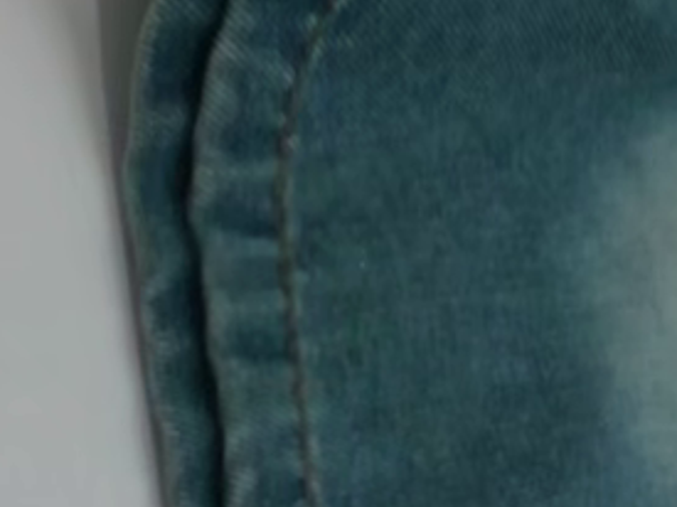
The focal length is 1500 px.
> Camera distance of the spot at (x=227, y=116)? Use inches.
7.5in.
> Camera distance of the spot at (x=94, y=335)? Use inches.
7.2in.
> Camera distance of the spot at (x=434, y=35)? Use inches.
8.2in.
